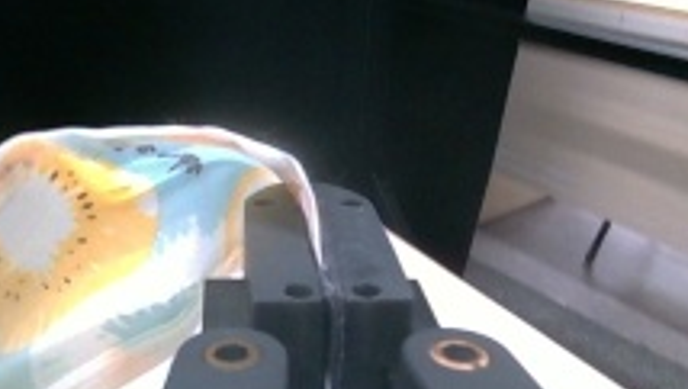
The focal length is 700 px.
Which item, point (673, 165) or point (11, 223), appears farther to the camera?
point (673, 165)

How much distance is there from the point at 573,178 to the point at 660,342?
16.22 inches

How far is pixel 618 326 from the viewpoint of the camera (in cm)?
173.5

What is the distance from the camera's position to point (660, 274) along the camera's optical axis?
194.2 centimetres

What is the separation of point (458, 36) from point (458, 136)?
0.205 meters

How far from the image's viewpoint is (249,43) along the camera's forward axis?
1473 millimetres

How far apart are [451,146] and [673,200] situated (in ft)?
1.561

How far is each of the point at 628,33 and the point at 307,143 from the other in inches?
27.85

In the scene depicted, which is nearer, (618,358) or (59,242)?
(59,242)

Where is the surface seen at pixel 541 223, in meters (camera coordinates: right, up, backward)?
(0.574, -0.086, -2.178)

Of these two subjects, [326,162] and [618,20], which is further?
[326,162]

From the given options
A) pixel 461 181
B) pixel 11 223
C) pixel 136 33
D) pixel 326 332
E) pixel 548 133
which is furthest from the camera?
pixel 548 133

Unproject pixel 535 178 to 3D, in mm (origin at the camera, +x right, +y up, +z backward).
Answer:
(469, 40, -1836)

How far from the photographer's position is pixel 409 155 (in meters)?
1.617

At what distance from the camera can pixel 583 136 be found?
67.18 inches

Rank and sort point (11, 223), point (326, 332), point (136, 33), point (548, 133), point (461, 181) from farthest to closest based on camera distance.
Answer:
1. point (548, 133)
2. point (461, 181)
3. point (136, 33)
4. point (11, 223)
5. point (326, 332)

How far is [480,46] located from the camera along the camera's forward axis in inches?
55.28

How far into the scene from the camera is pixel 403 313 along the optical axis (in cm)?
8.3

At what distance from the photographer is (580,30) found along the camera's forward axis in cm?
126.4

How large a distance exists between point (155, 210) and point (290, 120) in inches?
57.80

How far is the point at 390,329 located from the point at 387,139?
5.185 ft

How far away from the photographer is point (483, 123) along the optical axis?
1.456 meters

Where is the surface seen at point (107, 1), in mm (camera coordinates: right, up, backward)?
(-443, 363, -1264)
